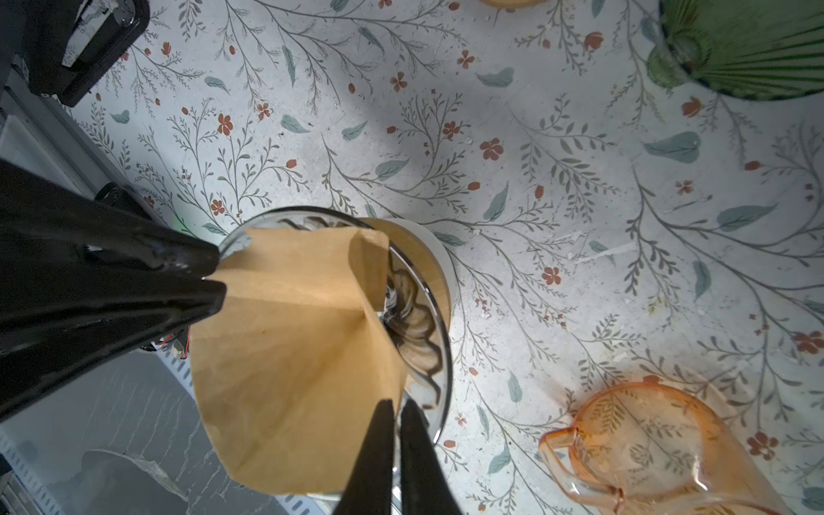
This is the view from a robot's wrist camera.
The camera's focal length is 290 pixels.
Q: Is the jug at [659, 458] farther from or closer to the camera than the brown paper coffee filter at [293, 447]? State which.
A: farther
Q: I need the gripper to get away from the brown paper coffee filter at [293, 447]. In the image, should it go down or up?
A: up
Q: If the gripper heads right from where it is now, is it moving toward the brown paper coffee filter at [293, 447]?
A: no
